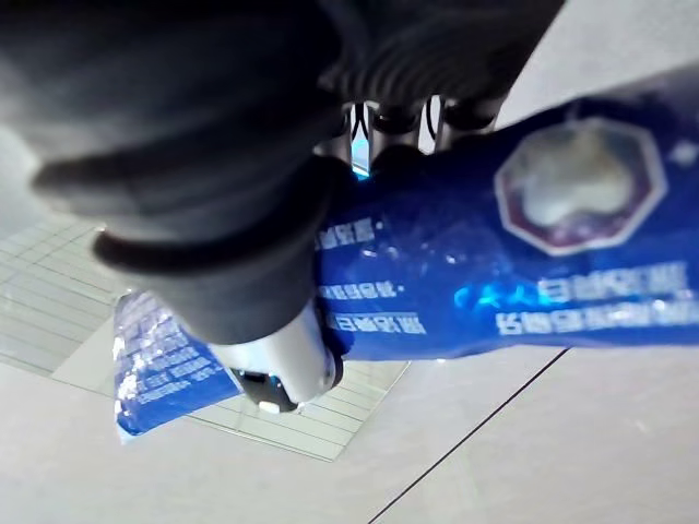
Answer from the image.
Prompt: the depth at the spot at pixel (58, 430) (m)? Roughly is fine. Just the number.
Response: 0.61

Prompt: is the camera less than 0.1 m away from the spot at pixel (553, 134)
Return a boolean.
Response: True

Prompt: Checking: how far is the spot at pixel (449, 56) from my camera right now (m)? Roughly is fine. Just the number.
Response: 0.07

